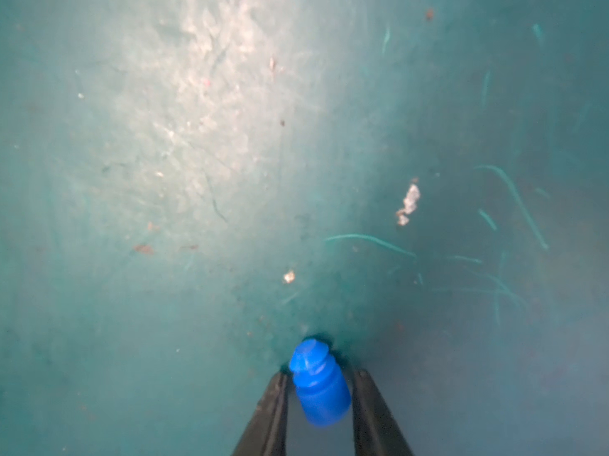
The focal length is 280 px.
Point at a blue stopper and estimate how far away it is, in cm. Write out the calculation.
Pixel: (320, 386)
Edges: (296, 390), (342, 373)
Apparent span = sqrt((342 - 296)^2 + (390 - 373)^2) = 49 px
Actual span ≈ 1.5 cm
Depth = focal length * actual span / apparent span = 280 * 1.5 / 49 = 8.6 cm
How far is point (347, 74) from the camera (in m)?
0.08
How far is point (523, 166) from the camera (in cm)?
8.5
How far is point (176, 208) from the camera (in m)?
0.09
